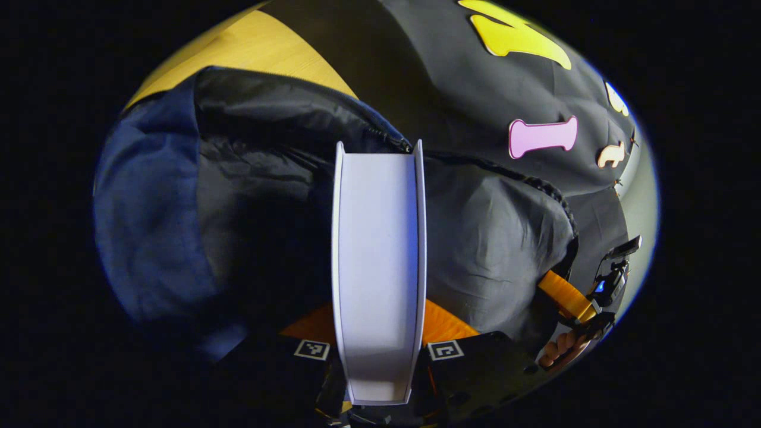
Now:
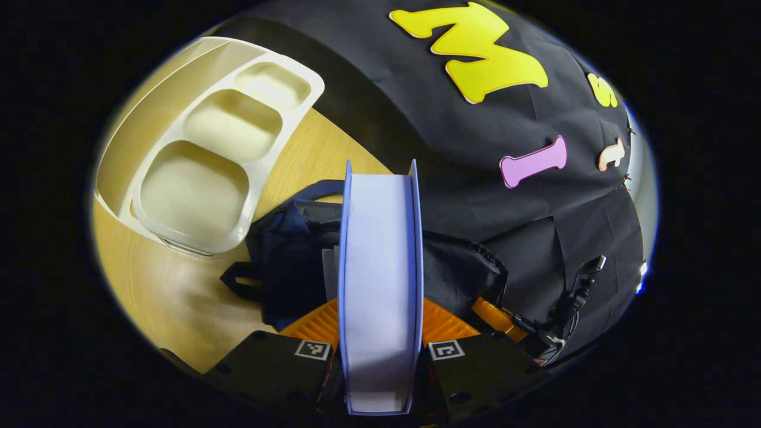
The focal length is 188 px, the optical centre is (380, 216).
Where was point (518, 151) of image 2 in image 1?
[531, 118]
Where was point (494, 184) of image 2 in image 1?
[498, 149]
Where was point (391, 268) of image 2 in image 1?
moved
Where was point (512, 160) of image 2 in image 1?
[523, 125]
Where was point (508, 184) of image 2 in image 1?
[512, 153]
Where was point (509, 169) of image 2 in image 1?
[518, 136]
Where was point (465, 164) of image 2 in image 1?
[470, 119]
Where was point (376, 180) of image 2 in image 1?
moved
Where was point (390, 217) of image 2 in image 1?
moved
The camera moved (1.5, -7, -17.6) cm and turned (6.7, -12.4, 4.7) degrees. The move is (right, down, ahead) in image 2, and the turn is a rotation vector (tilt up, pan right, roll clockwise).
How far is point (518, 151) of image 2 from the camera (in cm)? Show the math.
Same point in image 1: (531, 118)
Lens distortion: too large to triangulate
Depth by eye ≈ 41.9 cm
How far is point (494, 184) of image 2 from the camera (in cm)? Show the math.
Same point in image 1: (498, 149)
Lens distortion: too large to triangulate
Depth by eye ≈ 57.7 cm
